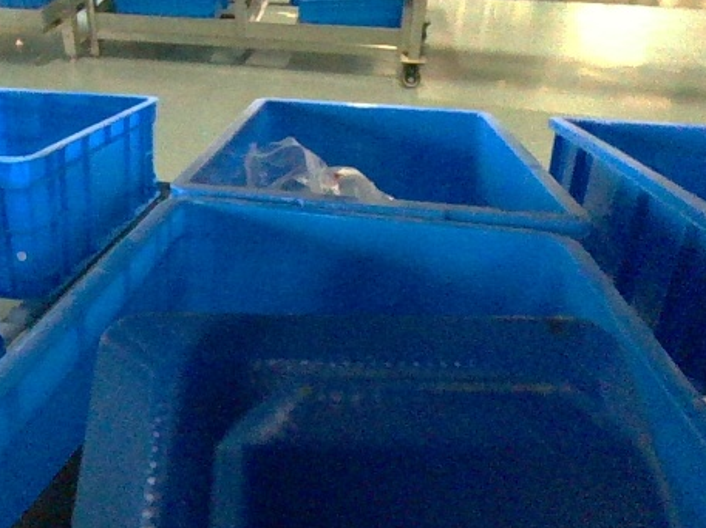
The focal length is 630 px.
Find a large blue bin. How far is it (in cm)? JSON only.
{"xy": [471, 161], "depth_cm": 89.6}
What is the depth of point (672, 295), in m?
0.547
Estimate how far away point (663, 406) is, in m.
0.295
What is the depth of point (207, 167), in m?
0.614
